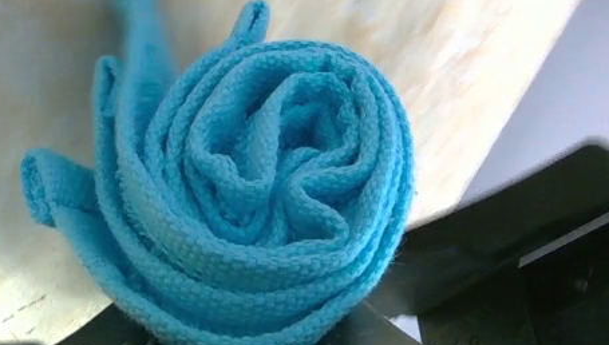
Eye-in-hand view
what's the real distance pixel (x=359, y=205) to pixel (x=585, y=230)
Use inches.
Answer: I'd say 5.3 in.
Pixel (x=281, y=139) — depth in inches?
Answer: I'd say 4.0 in.
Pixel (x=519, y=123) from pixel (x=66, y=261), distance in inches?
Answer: About 27.6 in apart.
